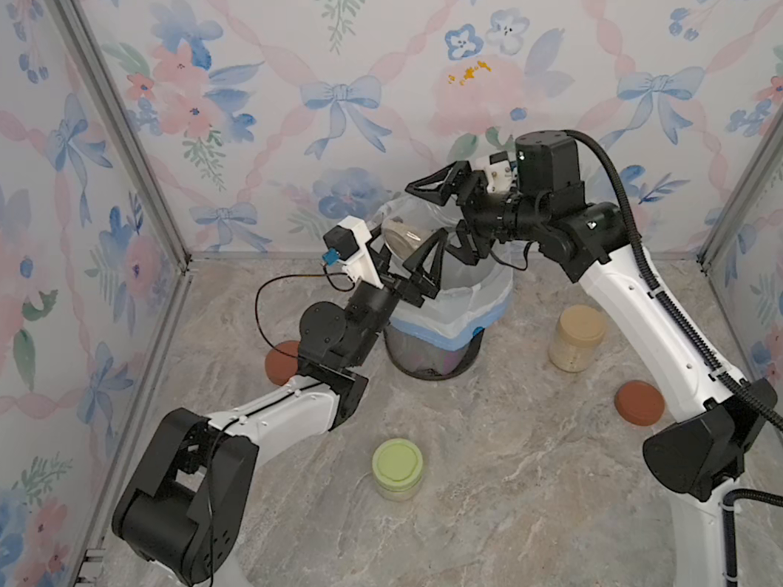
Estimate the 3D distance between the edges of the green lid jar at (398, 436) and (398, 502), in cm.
10.1
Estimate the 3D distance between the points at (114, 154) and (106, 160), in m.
0.031
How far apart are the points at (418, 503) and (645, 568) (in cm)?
35.3
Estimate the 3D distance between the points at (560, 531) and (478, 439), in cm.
19.5
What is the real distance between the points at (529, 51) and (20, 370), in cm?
91.0
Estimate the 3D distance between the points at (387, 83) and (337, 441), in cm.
63.1
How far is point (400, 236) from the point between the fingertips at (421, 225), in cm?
4.8
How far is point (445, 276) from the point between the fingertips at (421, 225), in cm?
8.1
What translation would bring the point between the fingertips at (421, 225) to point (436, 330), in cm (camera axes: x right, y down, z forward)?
2.4, 14.4, 10.6
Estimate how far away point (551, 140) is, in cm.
60.2
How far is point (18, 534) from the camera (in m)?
0.760
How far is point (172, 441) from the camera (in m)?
0.491
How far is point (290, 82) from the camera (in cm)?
96.2
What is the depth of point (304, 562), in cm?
83.3
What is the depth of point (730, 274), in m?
1.204
